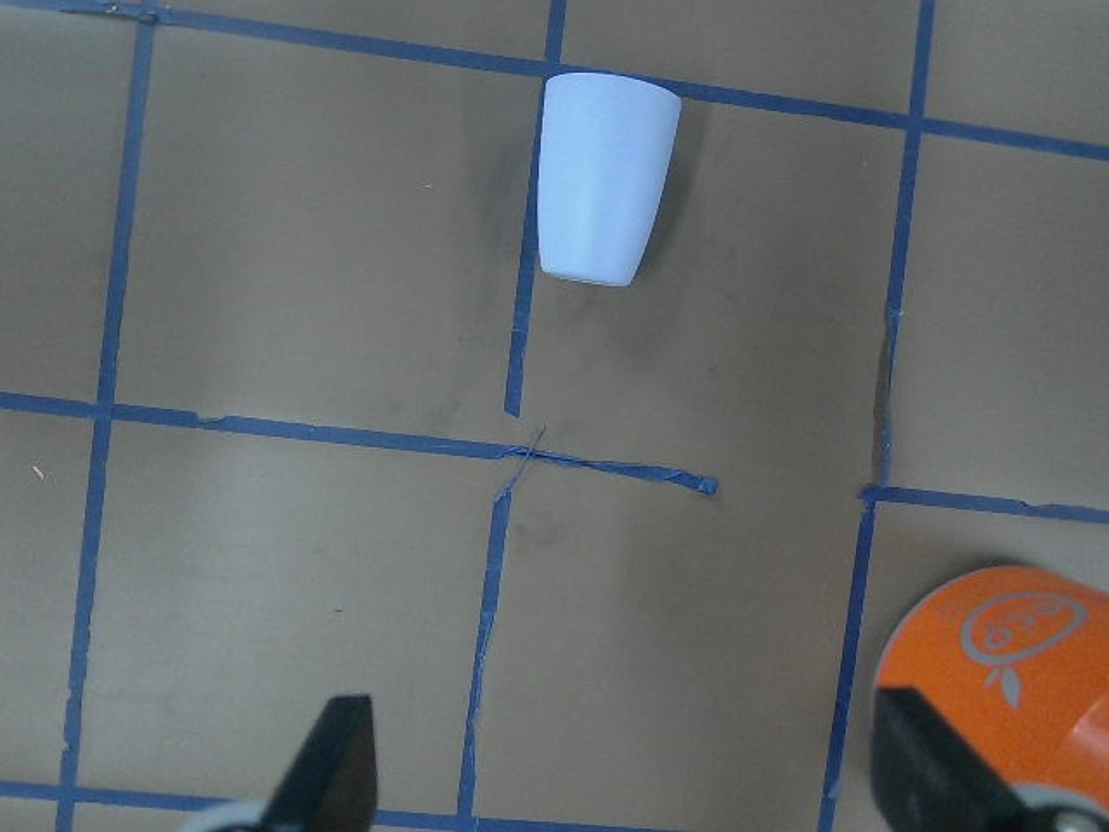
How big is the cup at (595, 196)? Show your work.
Real span ≈ 10.8 cm
Opposite edges: (582, 279), (616, 76)
Span in the image = √((616 − 582)² + (279 − 76)²) = 206 px
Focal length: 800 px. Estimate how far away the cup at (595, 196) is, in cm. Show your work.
Distance = focal length × real span ÷ span in the image = 800 × 10.8 ÷ 206 = 41.9 cm
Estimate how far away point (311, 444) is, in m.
0.497
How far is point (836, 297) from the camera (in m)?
0.522
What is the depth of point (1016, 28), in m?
0.526
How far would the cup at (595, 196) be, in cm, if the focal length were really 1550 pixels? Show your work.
Distance = focal length × real span ÷ span in the image = 1550 × 10.8 ÷ 206 = 81.3 cm
